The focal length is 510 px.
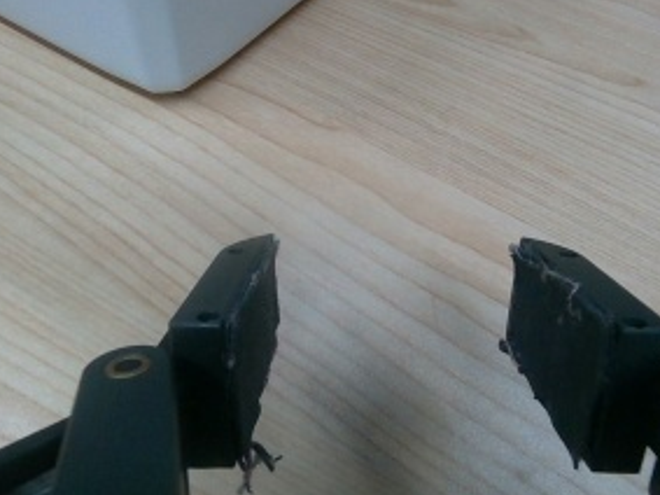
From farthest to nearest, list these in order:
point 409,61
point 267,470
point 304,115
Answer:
1. point 409,61
2. point 304,115
3. point 267,470

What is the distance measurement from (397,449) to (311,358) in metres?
0.03

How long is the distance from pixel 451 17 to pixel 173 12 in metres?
0.12

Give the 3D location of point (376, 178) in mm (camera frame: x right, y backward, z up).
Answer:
(15, -162, 22)

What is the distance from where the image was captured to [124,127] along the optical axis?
165mm

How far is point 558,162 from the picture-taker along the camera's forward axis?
0.17 metres

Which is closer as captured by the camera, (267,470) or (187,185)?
(267,470)

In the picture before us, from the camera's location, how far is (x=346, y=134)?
0.564ft

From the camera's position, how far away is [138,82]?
16.5 centimetres

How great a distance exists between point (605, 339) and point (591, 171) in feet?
0.40

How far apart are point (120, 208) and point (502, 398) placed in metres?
0.12

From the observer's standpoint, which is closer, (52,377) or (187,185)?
(52,377)

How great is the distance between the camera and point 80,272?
0.448ft

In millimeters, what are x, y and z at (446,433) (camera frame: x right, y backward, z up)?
(28, -121, -45)

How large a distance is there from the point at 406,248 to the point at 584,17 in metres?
0.15

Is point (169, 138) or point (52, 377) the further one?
point (169, 138)

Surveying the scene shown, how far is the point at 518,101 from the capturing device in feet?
0.62

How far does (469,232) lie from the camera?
154mm

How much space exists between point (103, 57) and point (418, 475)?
0.15m

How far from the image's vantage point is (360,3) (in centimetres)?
21.3

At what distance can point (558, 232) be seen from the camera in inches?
6.16

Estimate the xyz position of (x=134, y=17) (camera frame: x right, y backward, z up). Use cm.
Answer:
(-5.5, -14.4, 6.4)

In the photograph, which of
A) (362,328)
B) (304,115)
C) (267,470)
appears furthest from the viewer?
(304,115)
